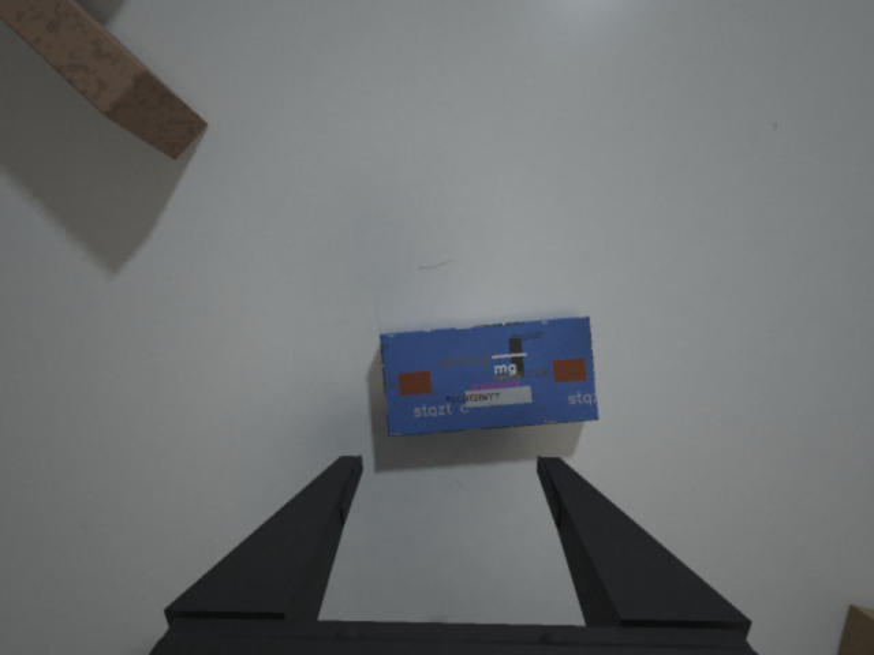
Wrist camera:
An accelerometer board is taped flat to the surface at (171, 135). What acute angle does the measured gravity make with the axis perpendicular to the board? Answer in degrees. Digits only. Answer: 90
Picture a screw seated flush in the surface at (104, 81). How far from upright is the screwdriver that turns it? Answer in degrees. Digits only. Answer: 0
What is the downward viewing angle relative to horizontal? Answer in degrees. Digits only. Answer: 89
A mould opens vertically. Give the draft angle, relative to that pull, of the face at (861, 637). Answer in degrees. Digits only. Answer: 0
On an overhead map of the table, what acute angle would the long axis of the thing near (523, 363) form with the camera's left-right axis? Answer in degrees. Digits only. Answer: 5
